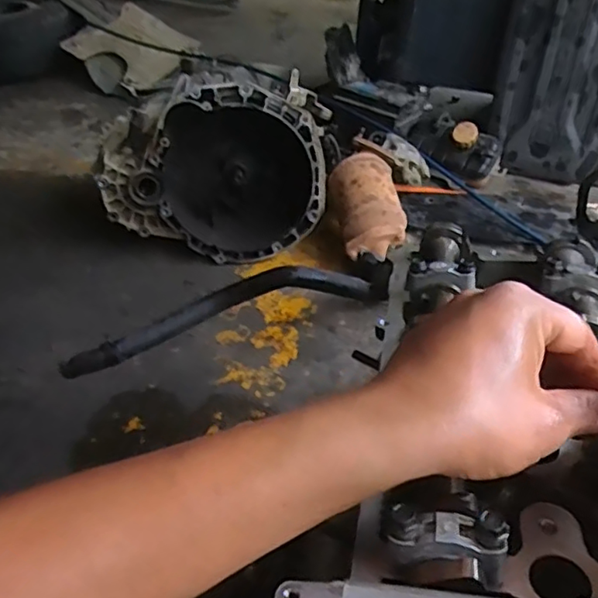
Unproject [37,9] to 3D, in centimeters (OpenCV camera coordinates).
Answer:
(-79.0, -87.4, 178.0)

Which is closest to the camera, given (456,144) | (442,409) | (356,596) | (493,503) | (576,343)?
(356,596)

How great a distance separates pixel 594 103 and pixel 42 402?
139.5 cm

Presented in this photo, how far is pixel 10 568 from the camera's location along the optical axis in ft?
0.702

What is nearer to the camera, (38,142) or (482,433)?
(482,433)

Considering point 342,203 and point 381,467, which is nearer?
point 381,467

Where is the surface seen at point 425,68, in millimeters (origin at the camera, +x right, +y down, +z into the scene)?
(351, -639, 1633)

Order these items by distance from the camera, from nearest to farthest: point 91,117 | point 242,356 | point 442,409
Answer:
point 442,409, point 242,356, point 91,117

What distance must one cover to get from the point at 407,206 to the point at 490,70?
459 mm

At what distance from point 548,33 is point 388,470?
146.5 centimetres

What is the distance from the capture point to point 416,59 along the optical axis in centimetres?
162.5

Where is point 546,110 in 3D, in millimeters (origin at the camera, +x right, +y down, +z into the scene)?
(614, -468, 1461)

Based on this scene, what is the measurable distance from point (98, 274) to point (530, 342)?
1044mm

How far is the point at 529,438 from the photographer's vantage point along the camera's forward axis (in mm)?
245

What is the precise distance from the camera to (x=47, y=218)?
135.1 cm

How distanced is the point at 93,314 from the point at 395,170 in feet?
2.263

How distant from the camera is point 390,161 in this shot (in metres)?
1.261

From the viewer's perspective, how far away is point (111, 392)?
1010mm

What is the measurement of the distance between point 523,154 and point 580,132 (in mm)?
141

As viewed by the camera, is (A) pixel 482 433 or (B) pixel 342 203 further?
(B) pixel 342 203

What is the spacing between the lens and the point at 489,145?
4.834ft

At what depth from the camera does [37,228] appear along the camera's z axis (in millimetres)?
1339

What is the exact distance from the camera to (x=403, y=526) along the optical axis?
0.247 meters
